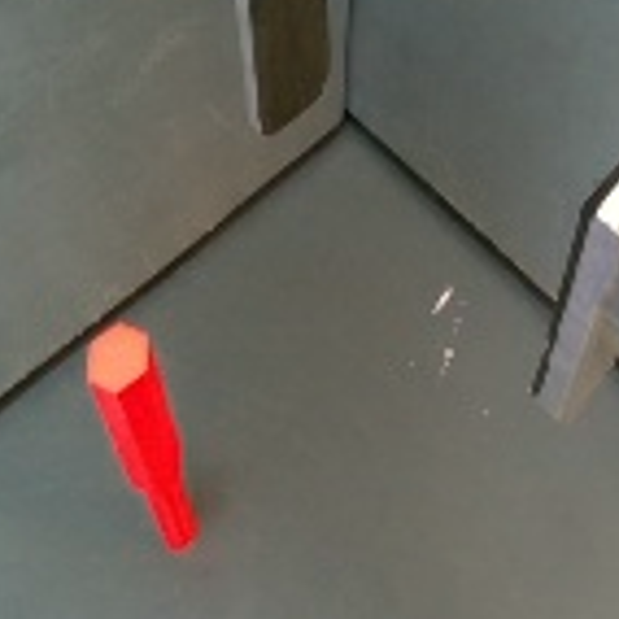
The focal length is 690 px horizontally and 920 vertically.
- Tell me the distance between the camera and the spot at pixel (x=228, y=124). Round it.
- Approximately 40 centimeters.
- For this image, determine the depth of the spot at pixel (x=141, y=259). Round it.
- I'd say 38 centimeters.
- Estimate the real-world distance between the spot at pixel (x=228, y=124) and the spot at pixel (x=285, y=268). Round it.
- Around 7 centimeters, point to point.
